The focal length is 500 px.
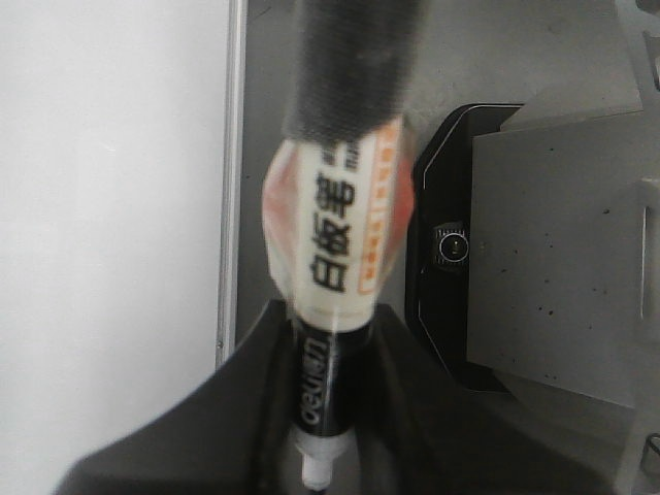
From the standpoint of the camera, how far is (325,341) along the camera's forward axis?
9.8cm

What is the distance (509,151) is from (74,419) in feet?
2.042

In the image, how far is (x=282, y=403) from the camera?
0.296 ft

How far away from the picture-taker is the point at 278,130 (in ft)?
3.483

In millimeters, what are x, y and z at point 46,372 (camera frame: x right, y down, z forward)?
(-158, 83, 284)

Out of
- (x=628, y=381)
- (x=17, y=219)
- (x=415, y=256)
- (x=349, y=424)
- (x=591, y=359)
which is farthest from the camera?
(x=415, y=256)

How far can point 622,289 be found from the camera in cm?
49.5

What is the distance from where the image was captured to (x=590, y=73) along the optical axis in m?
1.043

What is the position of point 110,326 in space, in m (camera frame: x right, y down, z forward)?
(-0.136, 0.063, 0.315)

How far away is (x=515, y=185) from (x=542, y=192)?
7.1 centimetres

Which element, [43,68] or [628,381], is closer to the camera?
[43,68]

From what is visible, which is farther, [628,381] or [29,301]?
[628,381]

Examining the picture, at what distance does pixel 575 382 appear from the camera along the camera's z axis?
1.829ft

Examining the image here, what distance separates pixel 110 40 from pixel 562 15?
1009 mm

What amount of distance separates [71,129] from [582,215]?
0.502 meters

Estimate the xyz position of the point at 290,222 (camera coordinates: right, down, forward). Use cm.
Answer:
(-0.7, 0.0, 9.3)

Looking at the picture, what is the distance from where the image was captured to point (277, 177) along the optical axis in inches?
3.68

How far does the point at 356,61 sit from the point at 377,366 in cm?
5.5

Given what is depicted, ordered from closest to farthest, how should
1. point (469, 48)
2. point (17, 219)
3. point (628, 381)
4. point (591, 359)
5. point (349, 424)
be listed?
1. point (349, 424)
2. point (17, 219)
3. point (628, 381)
4. point (591, 359)
5. point (469, 48)

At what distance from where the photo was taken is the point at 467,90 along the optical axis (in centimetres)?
105.2

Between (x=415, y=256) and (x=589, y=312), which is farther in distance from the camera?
(x=415, y=256)

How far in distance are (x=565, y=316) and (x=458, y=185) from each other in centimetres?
37.0

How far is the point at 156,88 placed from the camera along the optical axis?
33.9 cm
